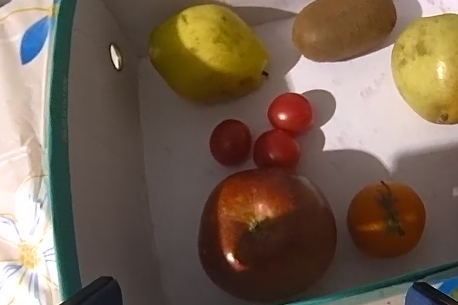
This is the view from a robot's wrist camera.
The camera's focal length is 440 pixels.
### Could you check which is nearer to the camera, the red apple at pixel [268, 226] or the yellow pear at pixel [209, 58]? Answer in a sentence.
That would be the red apple.

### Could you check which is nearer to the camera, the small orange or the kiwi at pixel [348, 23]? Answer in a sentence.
That would be the small orange.

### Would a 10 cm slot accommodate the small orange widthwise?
yep

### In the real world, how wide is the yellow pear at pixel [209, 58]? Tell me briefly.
Looks like 6.0 cm.

